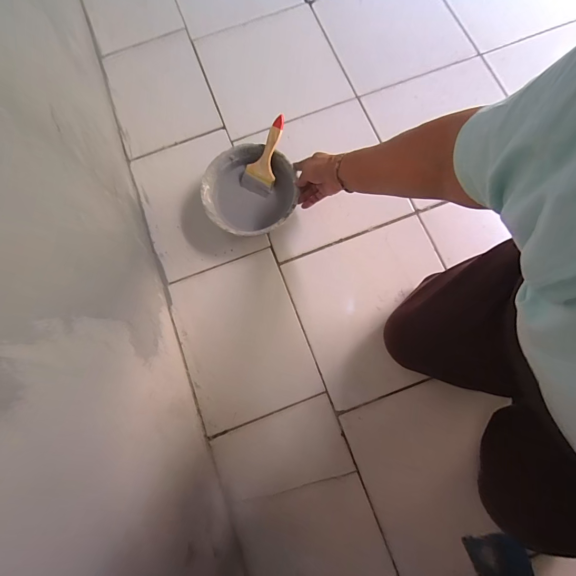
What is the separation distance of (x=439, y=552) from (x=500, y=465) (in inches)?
7.02

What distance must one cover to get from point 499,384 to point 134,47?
103.5cm

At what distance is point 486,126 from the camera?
0.927ft

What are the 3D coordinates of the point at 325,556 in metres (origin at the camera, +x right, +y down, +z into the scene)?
(0.065, 0.463, 0.549)

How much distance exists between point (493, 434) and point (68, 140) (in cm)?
86.7

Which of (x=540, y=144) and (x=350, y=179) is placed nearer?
(x=540, y=144)

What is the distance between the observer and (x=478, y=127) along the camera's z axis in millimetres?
300

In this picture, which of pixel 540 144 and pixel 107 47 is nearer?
pixel 540 144

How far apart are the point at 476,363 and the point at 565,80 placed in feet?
1.230

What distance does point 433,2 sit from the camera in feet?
2.656

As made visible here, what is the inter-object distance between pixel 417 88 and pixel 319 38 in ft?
0.862

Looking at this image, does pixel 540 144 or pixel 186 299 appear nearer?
pixel 540 144

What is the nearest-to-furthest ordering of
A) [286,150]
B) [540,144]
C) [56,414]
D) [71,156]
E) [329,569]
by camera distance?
[540,144], [56,414], [71,156], [329,569], [286,150]

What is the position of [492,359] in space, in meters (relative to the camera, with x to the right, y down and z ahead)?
(0.293, 0.102, 0.457)

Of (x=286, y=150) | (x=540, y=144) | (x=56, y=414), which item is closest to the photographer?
(x=540, y=144)

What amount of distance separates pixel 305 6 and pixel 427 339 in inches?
32.91

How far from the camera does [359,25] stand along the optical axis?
0.807 metres

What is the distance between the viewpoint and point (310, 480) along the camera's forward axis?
570 mm

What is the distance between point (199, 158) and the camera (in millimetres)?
726

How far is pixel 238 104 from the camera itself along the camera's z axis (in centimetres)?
78.9

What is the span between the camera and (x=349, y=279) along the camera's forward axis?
0.657 m

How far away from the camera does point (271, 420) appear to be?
0.601 meters

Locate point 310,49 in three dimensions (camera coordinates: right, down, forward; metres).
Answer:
(0.054, -0.564, 0.753)
